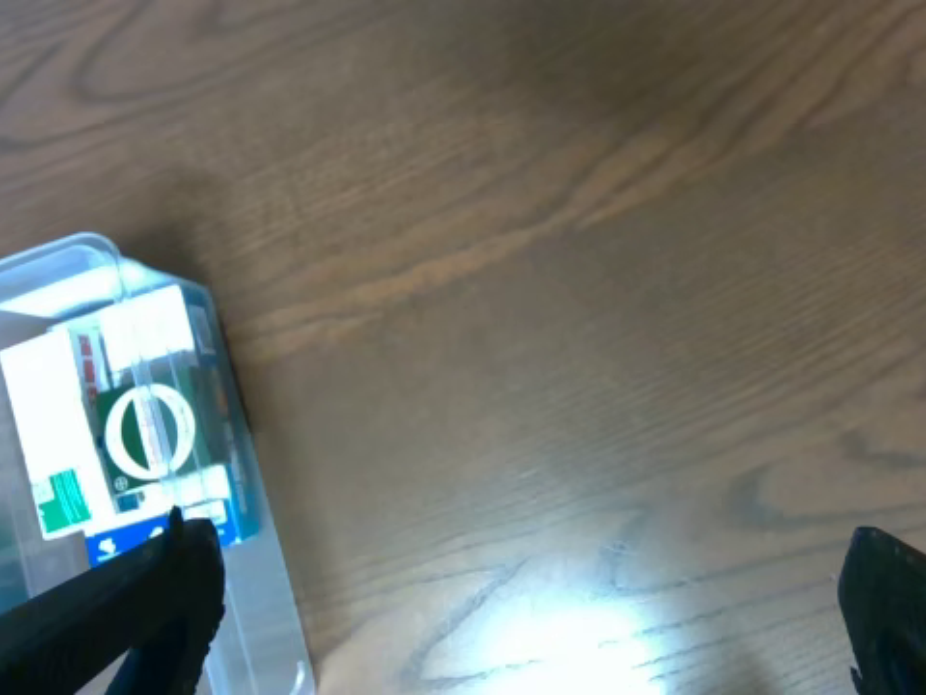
> How far apart are the fingertips and the container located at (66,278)? In millimeters, please. Answer in JSON.
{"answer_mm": 402}
